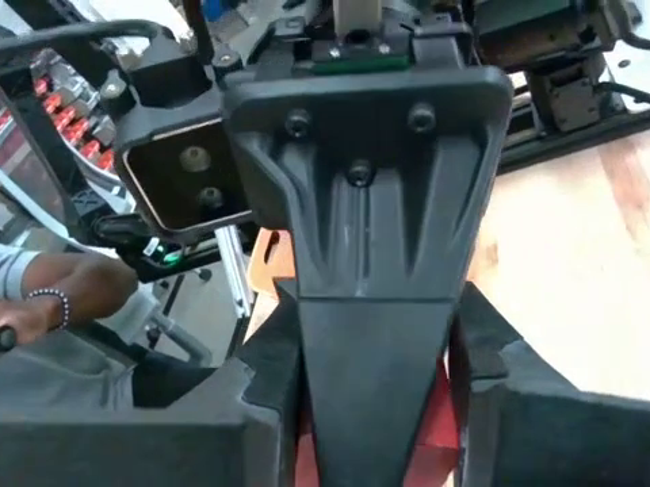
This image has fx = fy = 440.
How far away from the viewer does the spot at pixel (x=159, y=183) sit in cm? No need to be exact.
Answer:
14cm
Check: the red block at (x=440, y=405) nearer than 10cm to camera? (yes/no)
Answer:
yes
How far off is the spot at pixel (x=415, y=461) from whoever took this picture in cm? No need to be exact.
Answer:
8cm
What's the depth of the spot at pixel (x=398, y=263) in this frame in cm? No need to be exact.
Answer:
8cm
how far away is the spot at pixel (x=600, y=57) from the camera in this shot
(in cm) No need to be exact.
Answer:
36cm
How far away from the viewer does the spot at pixel (x=312, y=233) sit in cm? No need to be exact.
Answer:
8cm
What is the depth value of the spot at pixel (x=601, y=72) in cm? No need to be exact.
Answer:
37cm
